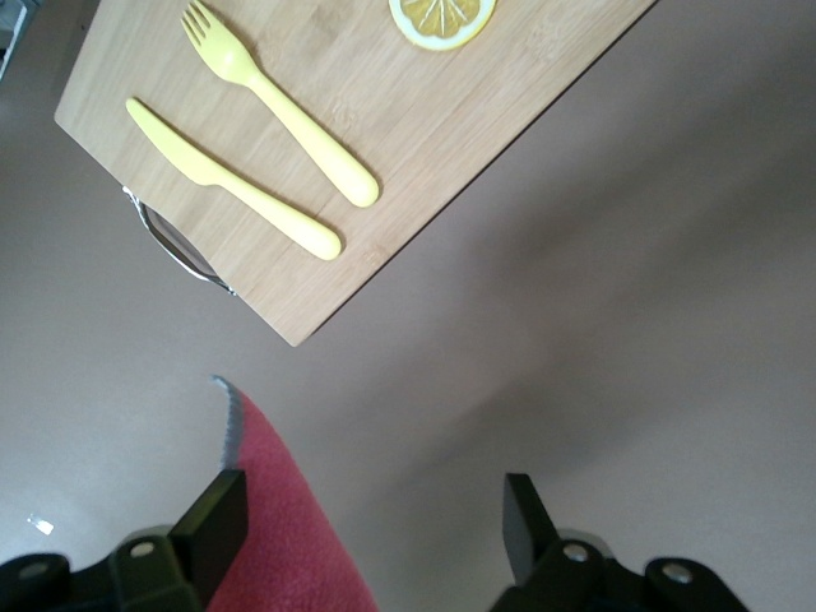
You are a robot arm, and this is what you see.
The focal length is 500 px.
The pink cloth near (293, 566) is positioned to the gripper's left.
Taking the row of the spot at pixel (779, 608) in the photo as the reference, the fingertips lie above it.
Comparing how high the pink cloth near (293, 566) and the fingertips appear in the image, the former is lower.
